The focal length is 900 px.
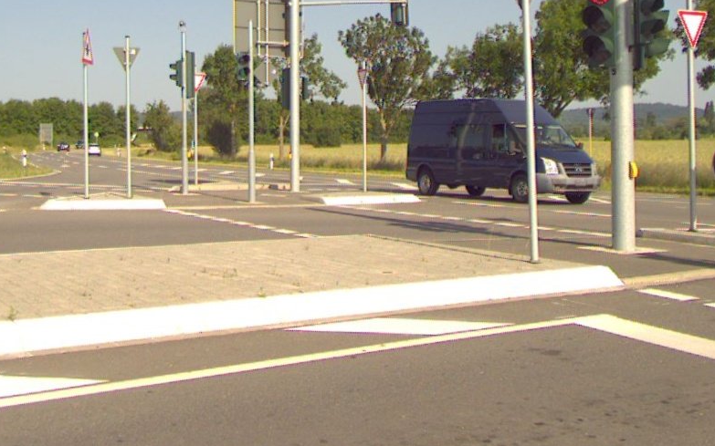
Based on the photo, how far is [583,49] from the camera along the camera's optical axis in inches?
463

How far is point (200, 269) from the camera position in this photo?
8.06 metres

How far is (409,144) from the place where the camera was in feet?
84.5

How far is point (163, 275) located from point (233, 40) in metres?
17.9

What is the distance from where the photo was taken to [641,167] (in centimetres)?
4251

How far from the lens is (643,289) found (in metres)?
8.62

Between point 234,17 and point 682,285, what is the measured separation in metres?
17.9

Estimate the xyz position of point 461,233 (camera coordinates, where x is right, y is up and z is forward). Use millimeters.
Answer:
(1403, -125, 12805)

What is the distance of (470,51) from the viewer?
165 ft

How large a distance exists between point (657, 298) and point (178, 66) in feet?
53.1

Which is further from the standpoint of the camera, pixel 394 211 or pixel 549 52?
pixel 549 52

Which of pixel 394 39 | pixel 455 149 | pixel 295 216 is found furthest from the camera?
pixel 394 39

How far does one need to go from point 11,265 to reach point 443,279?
3854 mm

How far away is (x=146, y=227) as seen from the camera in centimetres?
1298

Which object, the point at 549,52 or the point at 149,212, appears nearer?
the point at 149,212

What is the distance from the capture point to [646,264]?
10.1m

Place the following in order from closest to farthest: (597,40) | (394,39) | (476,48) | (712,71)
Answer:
(597,40)
(712,71)
(476,48)
(394,39)

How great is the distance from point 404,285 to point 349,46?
54186 mm

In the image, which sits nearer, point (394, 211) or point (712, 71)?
point (394, 211)

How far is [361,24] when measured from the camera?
56971 millimetres

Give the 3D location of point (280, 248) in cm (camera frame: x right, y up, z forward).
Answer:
(-85, -26, 980)

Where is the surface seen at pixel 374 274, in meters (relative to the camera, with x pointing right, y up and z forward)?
(0.13, -0.43, 8.03)

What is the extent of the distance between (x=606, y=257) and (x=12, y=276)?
6424mm
